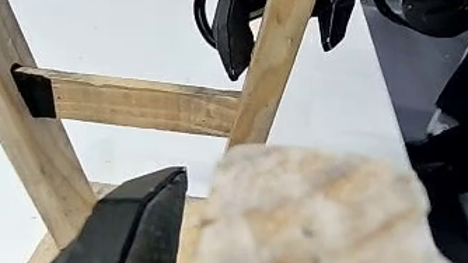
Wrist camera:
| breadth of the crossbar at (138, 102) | 0.02 m |
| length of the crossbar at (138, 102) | 0.10 m |
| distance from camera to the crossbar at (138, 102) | 0.20 m |
